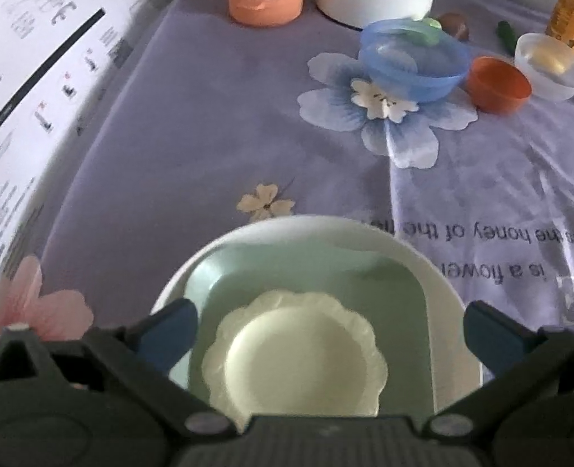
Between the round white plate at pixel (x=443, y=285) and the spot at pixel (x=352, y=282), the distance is six centimetres.
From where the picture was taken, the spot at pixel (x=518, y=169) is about thirty-two centimetres away.
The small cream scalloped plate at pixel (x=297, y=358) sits twenty-two centimetres from the camera.
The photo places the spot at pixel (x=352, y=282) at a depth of twenty-five centimetres.
